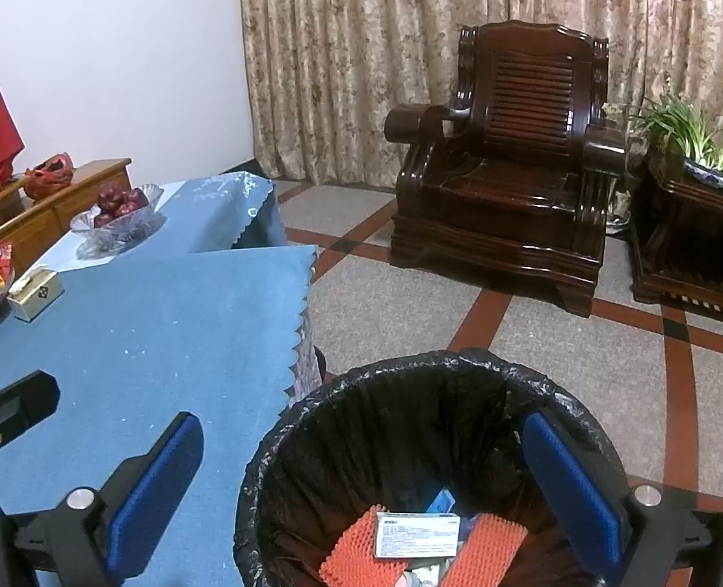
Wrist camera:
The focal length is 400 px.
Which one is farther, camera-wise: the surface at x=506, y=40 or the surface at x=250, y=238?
surface at x=506, y=40
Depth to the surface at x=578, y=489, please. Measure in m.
0.08
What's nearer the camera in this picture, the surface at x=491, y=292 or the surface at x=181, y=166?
surface at x=491, y=292
